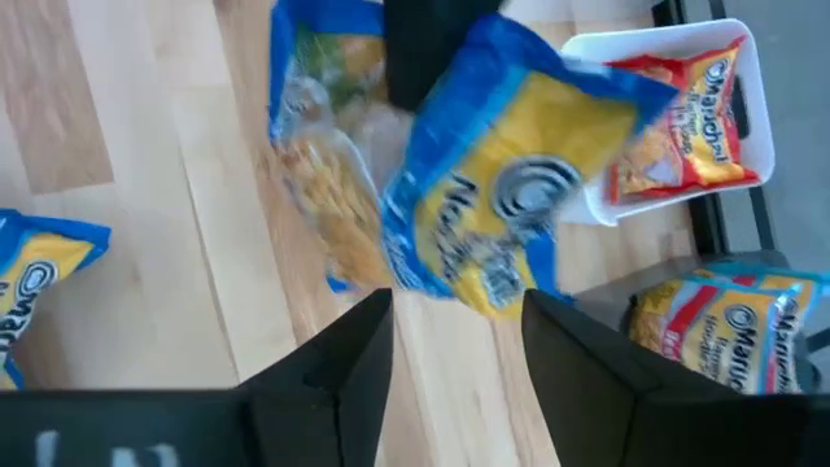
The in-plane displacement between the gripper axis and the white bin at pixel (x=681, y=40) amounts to 8.3 inches right and 3.5 inches up.
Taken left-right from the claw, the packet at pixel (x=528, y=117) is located 0.8 inches right.
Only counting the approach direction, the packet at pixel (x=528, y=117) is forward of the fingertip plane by 1.0 inches.
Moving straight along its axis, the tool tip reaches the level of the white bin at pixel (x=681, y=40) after 11.4 inches.
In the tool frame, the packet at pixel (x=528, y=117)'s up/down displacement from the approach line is 1.8 inches up.
